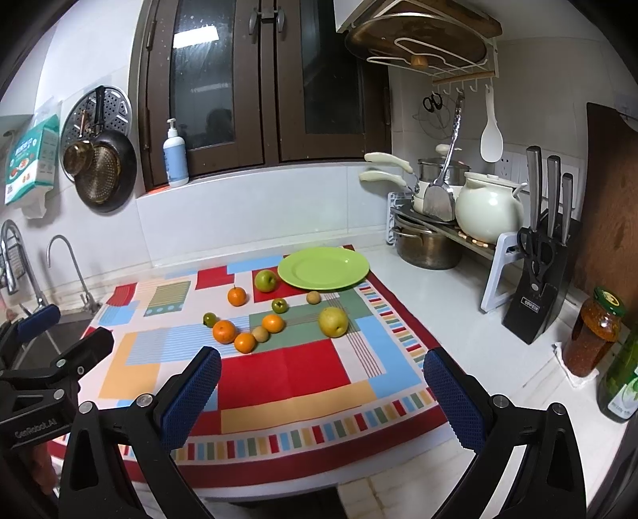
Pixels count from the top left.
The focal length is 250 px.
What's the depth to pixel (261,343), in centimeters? Looks like 39.1 centimeters.
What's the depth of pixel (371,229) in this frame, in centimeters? Looks like 73.4 centimeters.
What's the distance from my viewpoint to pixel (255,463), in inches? It's 8.2 inches away.
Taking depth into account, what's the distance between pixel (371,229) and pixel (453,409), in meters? Roughly 0.694 meters in a straight line.
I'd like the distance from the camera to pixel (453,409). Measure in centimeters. That's 7.4 centimeters.
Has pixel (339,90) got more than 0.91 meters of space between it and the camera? No.
